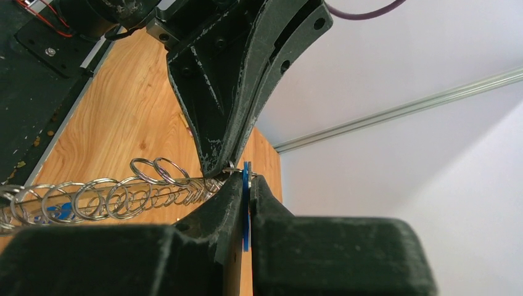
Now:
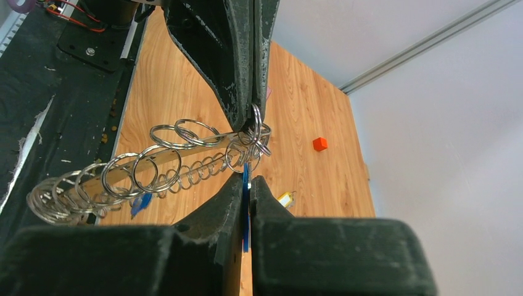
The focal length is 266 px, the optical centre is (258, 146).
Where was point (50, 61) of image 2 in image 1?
[2, 48]
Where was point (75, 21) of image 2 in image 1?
[42, 18]
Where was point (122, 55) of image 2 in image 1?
[82, 65]
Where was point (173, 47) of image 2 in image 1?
[135, 72]
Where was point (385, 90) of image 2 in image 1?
[310, 157]
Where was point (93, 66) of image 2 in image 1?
[48, 66]
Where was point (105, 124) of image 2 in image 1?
[43, 127]
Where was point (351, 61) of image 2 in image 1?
[287, 126]
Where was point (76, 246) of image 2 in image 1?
on the gripper
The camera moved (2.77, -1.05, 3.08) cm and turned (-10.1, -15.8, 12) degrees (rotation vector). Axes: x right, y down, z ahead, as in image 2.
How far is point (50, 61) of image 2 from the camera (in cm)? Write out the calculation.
Same point in image 1: (2, 48)
Lens distortion: small
Corrected for the turn = (2, 48) rotated by (10.1, 15.8, -12) degrees = (90, 59)
Shift in x = 90 - 50 = 40 px
Pixels from centre = 90 - 258 = -168 px
Depth = (focal length * move right - pixels from centre * move ahead) / shift = (266 * 2.77 - (-168) * 3.08) / 40 = (736.82 - (-517.44)) / 40 = 1254.26 / 40 = 31.4 cm
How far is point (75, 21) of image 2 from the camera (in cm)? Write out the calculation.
Same point in image 1: (42, 18)
Lens distortion: small
Corrected for the turn = (42, 18) rotated by (10.1, 15.8, -12) degrees = (109, 22)
Shift in x = 109 - 75 = 34 px
Pixels from centre = 109 - 258 = -149 px
Depth = (focal length * move right - pixels from centre * move ahead) / shift = (266 * 2.77 - (-149) * 3.08) / 34 = (736.82 - (-458.92)) / 34 = 1195.74 / 34 = 35.2 cm
